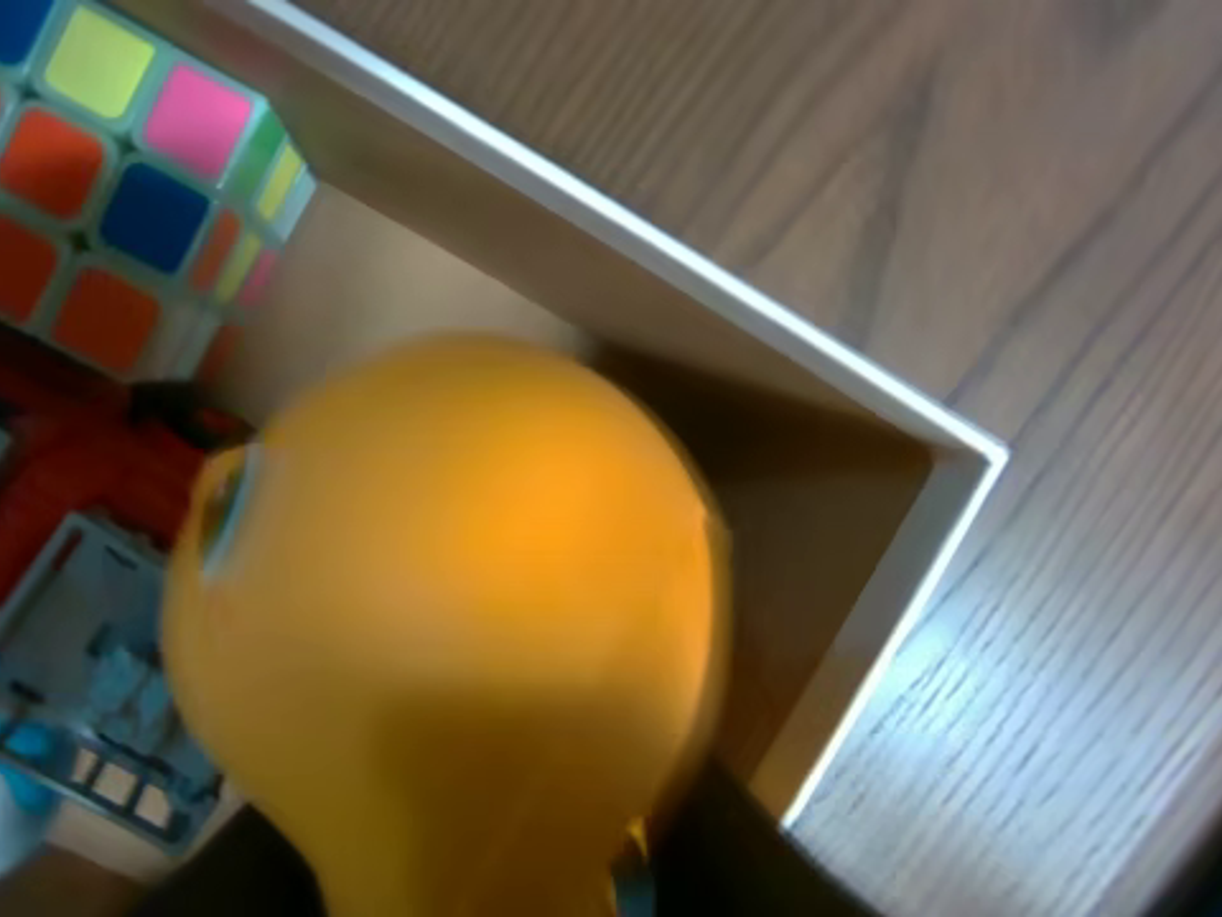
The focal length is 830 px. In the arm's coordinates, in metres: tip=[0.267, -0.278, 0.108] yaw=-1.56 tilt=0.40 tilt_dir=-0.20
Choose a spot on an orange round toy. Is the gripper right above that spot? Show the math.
Orange round toy: pixel (446, 622)
Where the gripper would land: (487, 752)
Error right in the picture ≈ -0.006 m
Error up in the picture ≈ 0.021 m
Picture right, in the arm's axes = (cos(yaw), sin(yaw)) = (cos(-1.56), sin(-1.56)) = (0.011, -1.000)
Picture up, in the arm's axes = (-sin(yaw), cos(yaw)) = (1.000, 0.011)
Move = error right * picture right + error up * picture up = -0.006 * (0.011, -1.000) + 0.021 * (1.000, 0.011) = (0.021, 0.006) m
Target = tip + move = (0.267, -0.278) + (0.021, 0.006) = (0.288, -0.272) m
Distance to move = sqrt(0.021^2 + 0.006^2) = 0.022 m
Lined up (within 0.02 m)? 0.022 >= 0.02, so no
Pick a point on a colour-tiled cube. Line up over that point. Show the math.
Colour-tiled cube: pixel (85, 182)
Where the gripper would land: (487, 752)
Error right in the picture ≈ -0.065 m
Error up in the picture ≈ 0.077 m
Picture right, in the arm's axes = (cos(yaw), sin(yaw)) = (cos(-1.56), sin(-1.56)) = (0.011, -1.000)
Picture up, in the arm's axes = (-sin(yaw), cos(yaw)) = (1.000, 0.011)
Move = error right * picture right + error up * picture up = -0.065 * (0.011, -1.000) + 0.077 * (1.000, 0.011) = (0.076, 0.066) m
Target = tip + move = (0.267, -0.278) + (0.076, 0.066) = (0.343, -0.212) m
Distance to move = sqrt(0.076^2 + 0.066^2) = 0.101 m
Lined up to begin with (within 0.02 m)? 0.101 >= 0.02, so no
